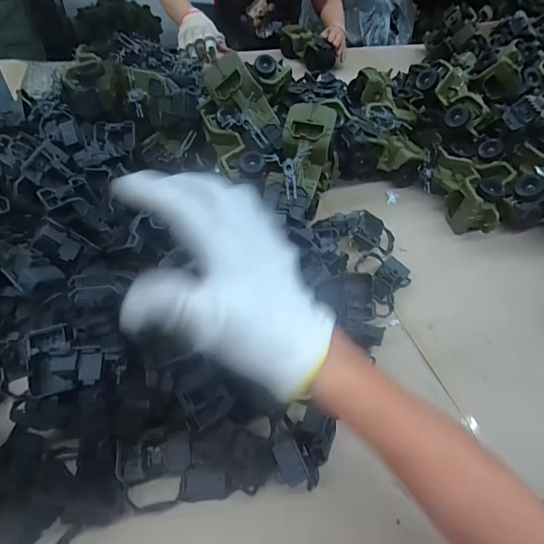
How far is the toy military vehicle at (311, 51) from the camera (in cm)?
102.9
